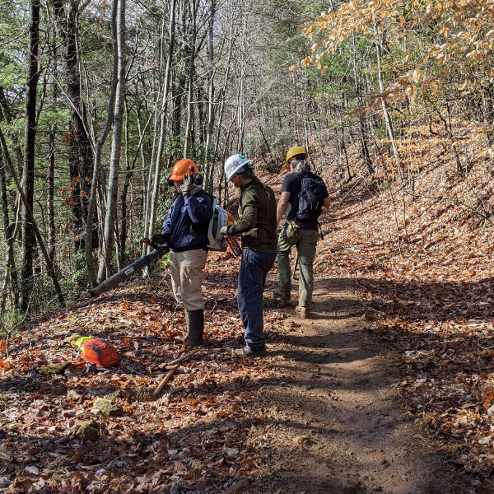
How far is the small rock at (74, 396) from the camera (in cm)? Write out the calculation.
Opposite edges: (66, 395), (81, 395)
True size ≈ 17.2 cm
Size in pixels = 81 − 66 = 15 px
Focal length ≈ 440 px
Depth = focal length × true size / size in pixels = 440 × 17.2 / 15 = 504.5 cm
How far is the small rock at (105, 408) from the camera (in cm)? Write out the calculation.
Opposite edges: (93, 400), (121, 414)
True size ≈ 33.3 cm
Size in pixels = √((121 − 93)² + (414 − 400)²) = 31 px
Depth = focal length × true size / size in pixels = 440 × 33.3 / 31 = 472.6 cm
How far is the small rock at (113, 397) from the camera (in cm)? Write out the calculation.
Opposite edges: (105, 398), (120, 389)
True size ≈ 19.9 cm
Size in pixels = √((120 − 105)² + (398 − 389)²) = 17 px
Depth = focal length × true size / size in pixels = 440 × 19.9 / 17 = 515.1 cm
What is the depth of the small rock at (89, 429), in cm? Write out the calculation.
Opposite edges: (76, 430), (99, 430)
True size ≈ 22.7 cm
Size in pixels = 99 − 76 = 23 px
Depth = focal length × true size / size in pixels = 440 × 22.7 / 23 = 434.3 cm
